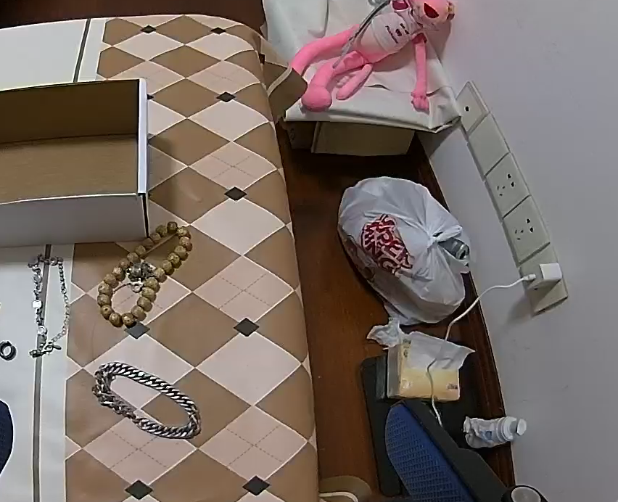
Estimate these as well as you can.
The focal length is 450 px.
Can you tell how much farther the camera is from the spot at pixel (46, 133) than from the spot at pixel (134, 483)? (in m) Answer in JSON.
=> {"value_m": 0.089}
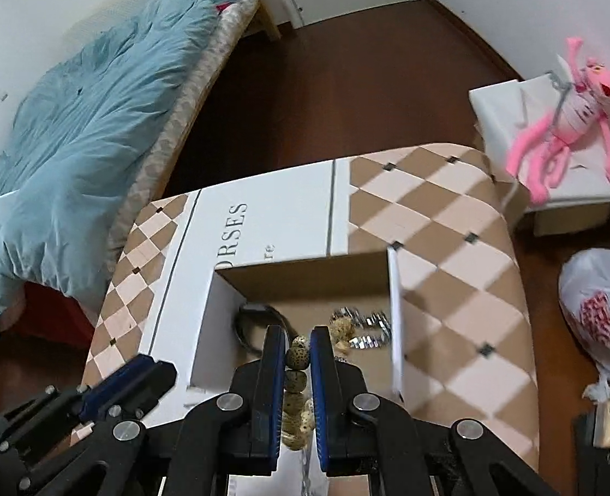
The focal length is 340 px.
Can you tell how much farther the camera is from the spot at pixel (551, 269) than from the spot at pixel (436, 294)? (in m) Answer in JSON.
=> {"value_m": 0.355}
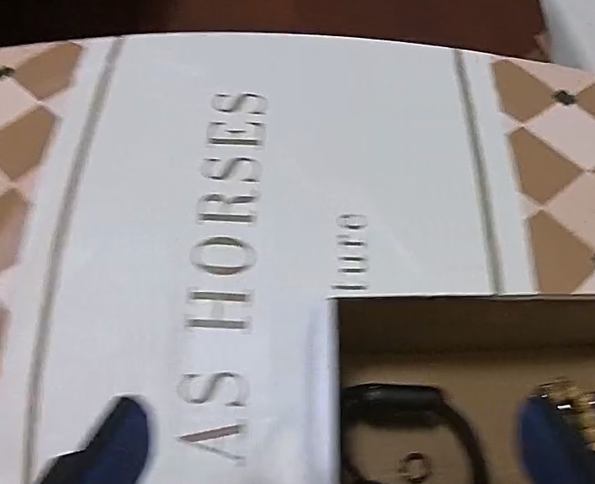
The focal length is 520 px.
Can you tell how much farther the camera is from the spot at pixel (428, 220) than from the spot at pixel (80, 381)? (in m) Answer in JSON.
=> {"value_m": 0.044}
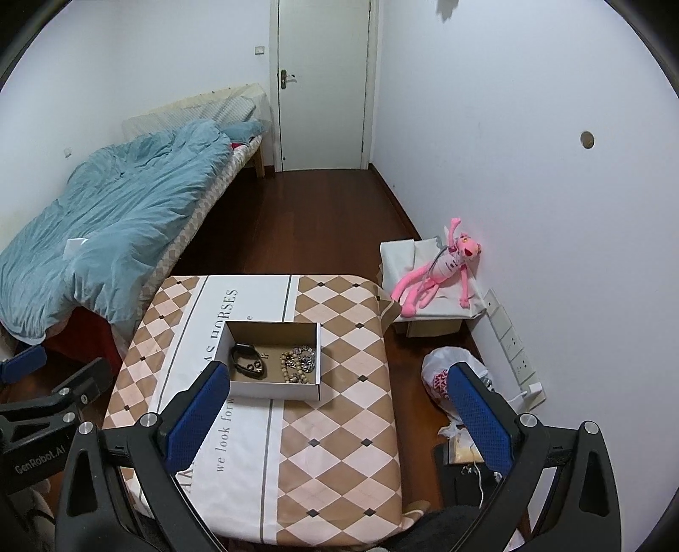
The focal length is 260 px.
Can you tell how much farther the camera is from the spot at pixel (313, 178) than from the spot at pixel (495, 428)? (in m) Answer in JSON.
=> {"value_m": 2.211}
